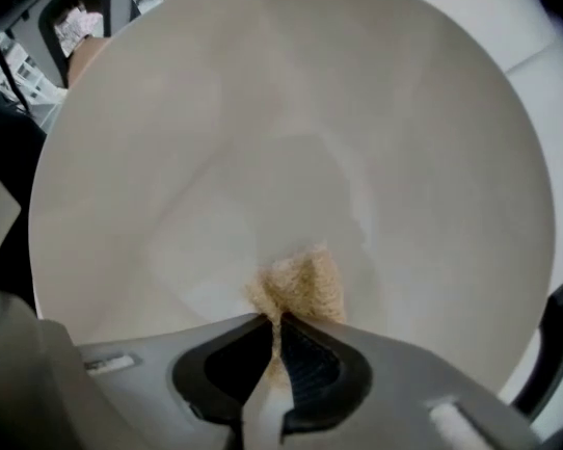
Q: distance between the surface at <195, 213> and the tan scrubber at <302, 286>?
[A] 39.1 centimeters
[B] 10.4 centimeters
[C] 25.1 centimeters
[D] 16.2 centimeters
B
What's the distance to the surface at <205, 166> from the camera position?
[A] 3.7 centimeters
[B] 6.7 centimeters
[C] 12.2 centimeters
C
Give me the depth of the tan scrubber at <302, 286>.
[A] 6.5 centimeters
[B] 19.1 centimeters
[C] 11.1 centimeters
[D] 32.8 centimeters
C
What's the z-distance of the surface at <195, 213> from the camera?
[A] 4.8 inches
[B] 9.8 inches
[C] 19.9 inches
A
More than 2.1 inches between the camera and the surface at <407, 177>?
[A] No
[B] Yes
B
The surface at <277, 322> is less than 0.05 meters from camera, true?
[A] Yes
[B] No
B
